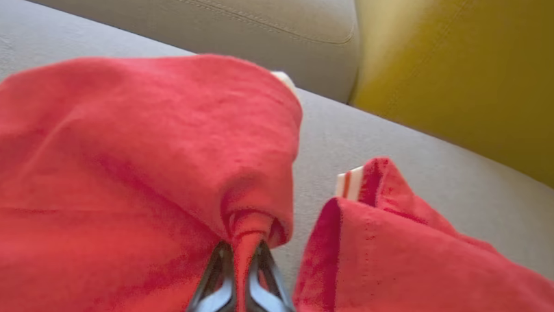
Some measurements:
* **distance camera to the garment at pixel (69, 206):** 12.6 centimetres
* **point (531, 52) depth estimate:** 41.4 centimetres
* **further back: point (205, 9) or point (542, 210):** point (205, 9)
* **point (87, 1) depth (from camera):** 44.0 centimetres
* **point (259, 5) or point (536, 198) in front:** point (536, 198)
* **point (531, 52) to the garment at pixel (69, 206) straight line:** 47.5 centimetres
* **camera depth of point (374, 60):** 51.5 centimetres
